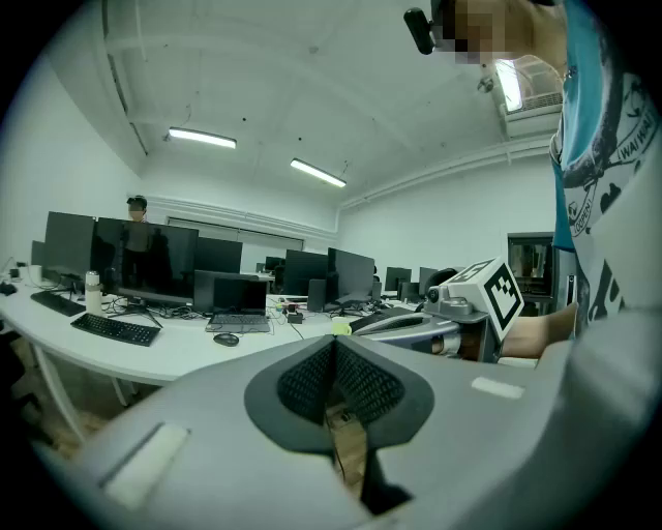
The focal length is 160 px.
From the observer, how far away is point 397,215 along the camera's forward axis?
2.92 m

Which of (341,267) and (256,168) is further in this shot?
(256,168)

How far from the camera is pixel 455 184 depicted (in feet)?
6.70

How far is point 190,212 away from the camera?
2.51m

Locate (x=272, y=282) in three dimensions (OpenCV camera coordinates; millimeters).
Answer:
(-1353, 438, 3329)

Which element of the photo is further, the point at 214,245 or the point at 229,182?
the point at 229,182

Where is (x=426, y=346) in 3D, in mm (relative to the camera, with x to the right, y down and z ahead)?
(85, 76, 120)

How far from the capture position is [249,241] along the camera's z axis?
11.793 ft

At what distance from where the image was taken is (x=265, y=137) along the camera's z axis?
7.550 ft

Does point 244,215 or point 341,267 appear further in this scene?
point 244,215

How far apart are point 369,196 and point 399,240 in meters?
1.33

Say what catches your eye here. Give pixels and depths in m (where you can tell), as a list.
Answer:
- mouse (226, 339): 0.525 m
- person (138, 223)

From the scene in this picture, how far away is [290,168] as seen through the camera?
123.78 inches

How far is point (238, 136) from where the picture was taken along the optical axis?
2.20 m

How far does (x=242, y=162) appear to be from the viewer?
2883mm

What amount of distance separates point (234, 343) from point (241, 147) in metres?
3.62

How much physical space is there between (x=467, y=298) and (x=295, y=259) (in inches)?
46.38

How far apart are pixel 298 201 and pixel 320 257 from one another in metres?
2.93
